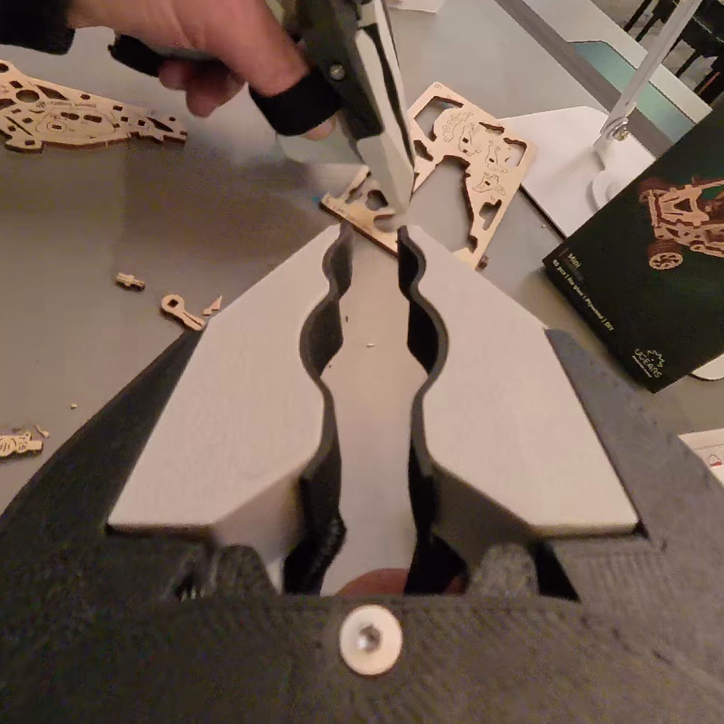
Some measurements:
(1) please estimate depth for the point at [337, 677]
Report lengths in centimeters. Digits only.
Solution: 5.2
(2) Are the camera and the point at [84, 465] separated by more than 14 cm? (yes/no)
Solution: no
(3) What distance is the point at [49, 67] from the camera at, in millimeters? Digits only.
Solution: 253
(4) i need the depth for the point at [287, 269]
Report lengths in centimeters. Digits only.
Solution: 10.9
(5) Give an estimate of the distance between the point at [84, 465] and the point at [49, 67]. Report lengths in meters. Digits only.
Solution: 0.276
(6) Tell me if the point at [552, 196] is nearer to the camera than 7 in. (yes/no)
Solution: no
